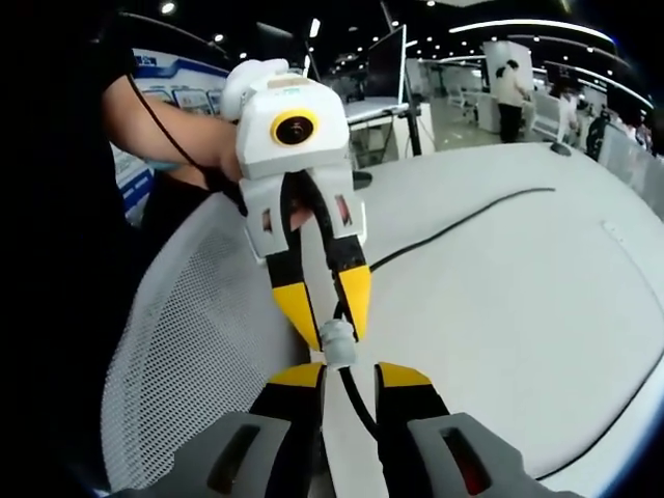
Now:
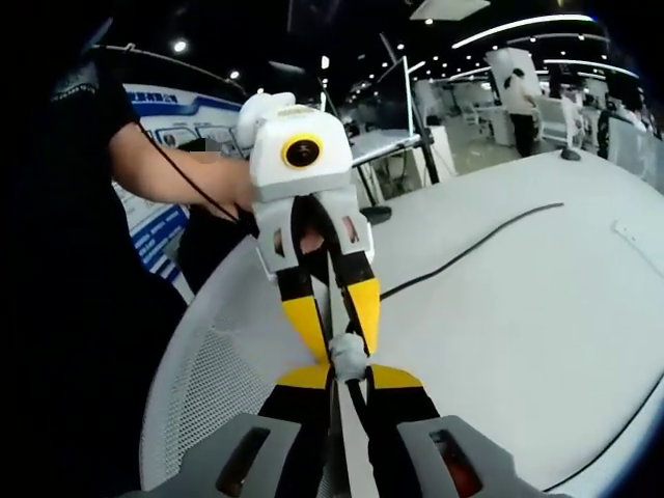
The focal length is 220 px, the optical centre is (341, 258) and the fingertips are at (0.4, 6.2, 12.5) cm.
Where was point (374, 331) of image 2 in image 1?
[364, 318]
